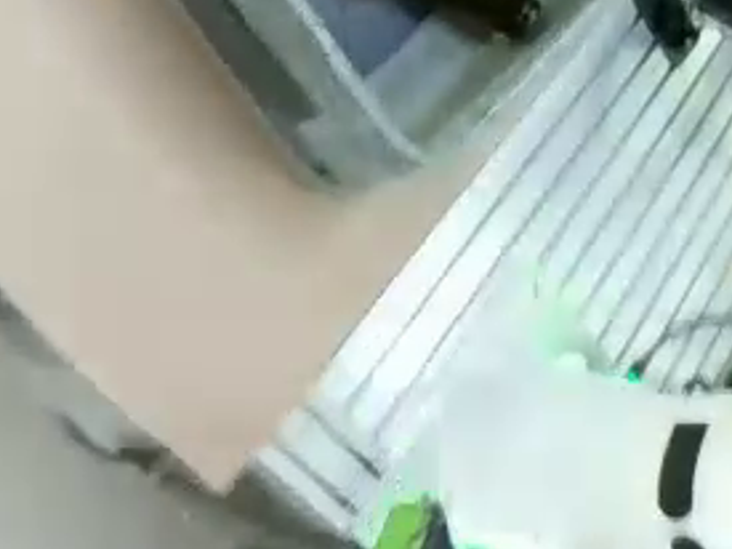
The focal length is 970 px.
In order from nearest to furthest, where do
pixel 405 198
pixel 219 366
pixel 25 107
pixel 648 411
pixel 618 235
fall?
pixel 25 107
pixel 219 366
pixel 405 198
pixel 648 411
pixel 618 235

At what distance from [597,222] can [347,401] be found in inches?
10.75

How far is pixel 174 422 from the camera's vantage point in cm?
42.5

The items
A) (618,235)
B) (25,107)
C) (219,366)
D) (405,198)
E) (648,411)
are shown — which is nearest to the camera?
(25,107)

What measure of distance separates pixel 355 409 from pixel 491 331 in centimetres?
12.2

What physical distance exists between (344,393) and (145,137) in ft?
0.899

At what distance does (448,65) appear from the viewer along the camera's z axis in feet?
1.619

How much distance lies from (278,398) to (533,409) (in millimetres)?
228

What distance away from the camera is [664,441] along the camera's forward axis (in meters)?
0.530

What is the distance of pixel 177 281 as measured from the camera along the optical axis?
1.401ft

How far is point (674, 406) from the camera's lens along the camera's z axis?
0.552m

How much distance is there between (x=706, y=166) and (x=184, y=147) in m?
0.593

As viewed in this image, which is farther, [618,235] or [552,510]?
[618,235]

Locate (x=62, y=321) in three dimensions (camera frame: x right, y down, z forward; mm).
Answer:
(-129, 20, 397)

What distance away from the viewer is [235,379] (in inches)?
17.42

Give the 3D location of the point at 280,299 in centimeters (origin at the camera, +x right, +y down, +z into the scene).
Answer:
(-4.1, 1.2, 45.5)

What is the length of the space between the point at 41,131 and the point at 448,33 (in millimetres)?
221

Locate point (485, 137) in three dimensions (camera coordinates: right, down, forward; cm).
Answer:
(6.4, -7.5, 51.9)

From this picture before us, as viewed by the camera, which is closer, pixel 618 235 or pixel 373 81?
pixel 373 81

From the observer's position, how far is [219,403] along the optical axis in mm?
437

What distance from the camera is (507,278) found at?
2.346 ft

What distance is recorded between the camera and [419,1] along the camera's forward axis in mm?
493

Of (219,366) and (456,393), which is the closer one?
(219,366)
